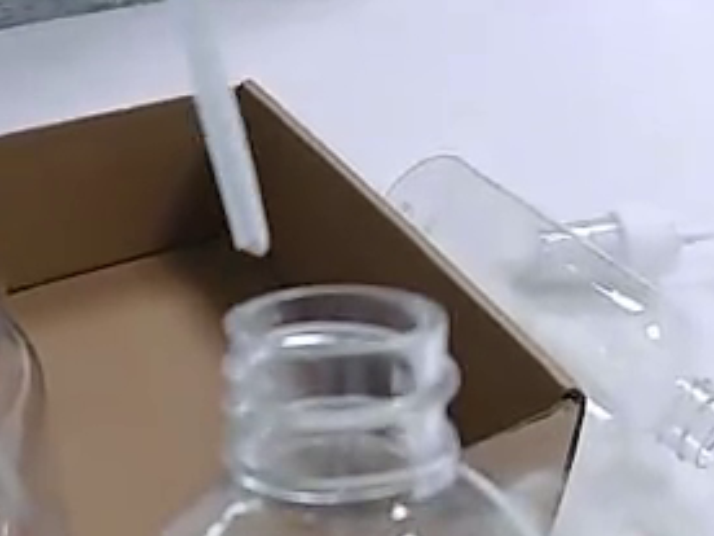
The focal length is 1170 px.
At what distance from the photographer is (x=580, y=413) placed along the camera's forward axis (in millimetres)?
281

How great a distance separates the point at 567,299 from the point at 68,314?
161 mm

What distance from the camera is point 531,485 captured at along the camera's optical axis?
28.7 cm

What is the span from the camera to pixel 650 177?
1.451 feet

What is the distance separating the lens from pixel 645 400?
0.344m

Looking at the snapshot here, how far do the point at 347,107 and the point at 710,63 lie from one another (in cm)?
15.5

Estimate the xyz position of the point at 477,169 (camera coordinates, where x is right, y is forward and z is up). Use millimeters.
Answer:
(44, 444, 36)

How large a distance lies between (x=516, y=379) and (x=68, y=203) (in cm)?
16.7

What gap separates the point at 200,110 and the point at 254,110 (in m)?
0.026

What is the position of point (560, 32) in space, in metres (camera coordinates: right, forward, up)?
(0.088, 0.532, 0.102)

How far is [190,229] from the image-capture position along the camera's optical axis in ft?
1.337

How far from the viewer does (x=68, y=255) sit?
1.267ft

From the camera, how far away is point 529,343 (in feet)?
0.940

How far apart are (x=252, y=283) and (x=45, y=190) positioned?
2.93 inches

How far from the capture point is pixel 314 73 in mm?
504

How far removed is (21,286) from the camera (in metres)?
0.384

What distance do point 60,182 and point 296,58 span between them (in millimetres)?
168

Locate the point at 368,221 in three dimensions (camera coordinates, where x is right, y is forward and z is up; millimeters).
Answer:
(3, 341, 13)
